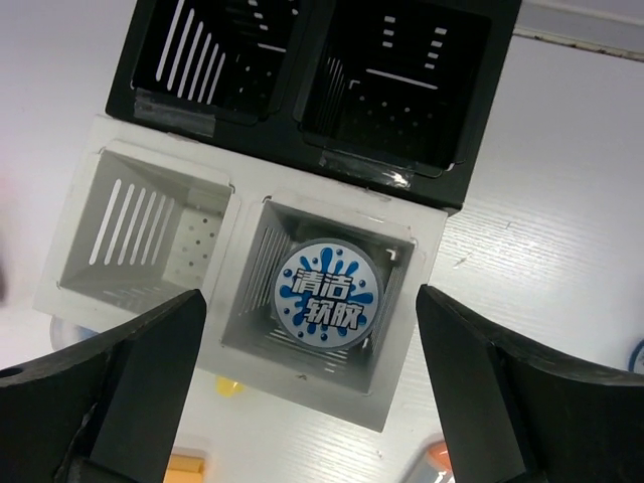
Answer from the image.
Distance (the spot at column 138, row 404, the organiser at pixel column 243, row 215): 11.2cm
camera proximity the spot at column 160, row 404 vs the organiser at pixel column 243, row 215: The spot at column 160, row 404
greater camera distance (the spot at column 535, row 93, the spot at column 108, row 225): The spot at column 535, row 93
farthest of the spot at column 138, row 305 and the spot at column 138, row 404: The spot at column 138, row 305
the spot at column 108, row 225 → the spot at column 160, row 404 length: 15.1cm
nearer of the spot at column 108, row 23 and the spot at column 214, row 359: The spot at column 214, row 359
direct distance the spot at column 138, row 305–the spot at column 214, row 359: 5.7cm
